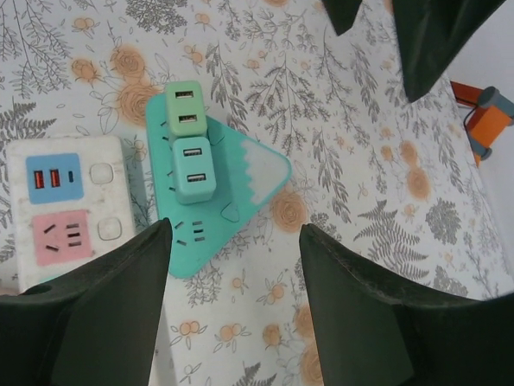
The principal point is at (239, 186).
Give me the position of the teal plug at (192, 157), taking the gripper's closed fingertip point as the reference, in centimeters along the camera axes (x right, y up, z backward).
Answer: (-3.0, 3.9, -8.1)
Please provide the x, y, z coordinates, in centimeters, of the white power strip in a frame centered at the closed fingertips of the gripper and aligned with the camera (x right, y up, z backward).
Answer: (-11.7, 0.3, -8.9)
